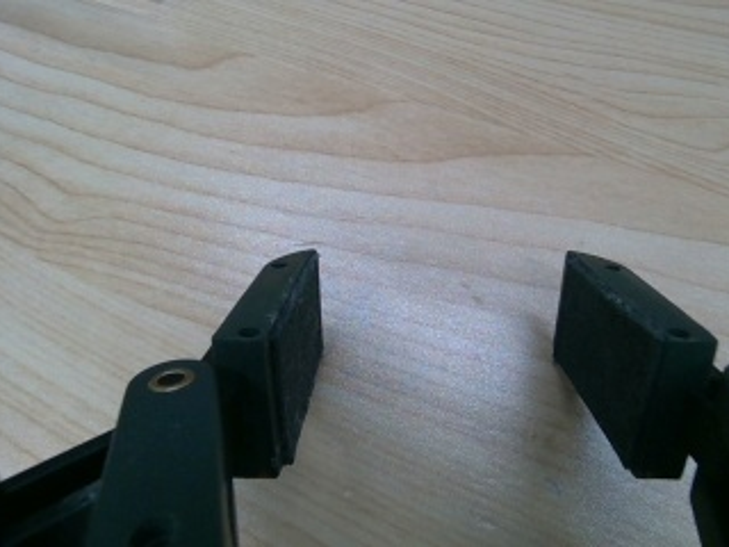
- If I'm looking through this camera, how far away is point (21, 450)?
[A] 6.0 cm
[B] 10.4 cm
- [B] 10.4 cm
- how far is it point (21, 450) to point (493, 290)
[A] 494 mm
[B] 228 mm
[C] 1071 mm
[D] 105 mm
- [D] 105 mm
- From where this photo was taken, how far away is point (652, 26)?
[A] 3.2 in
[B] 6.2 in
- [B] 6.2 in
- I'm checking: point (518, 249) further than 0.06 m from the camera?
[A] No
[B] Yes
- [B] Yes
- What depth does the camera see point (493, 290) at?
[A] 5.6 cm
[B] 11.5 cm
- [B] 11.5 cm
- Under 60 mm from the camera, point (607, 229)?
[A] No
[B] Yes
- [A] No
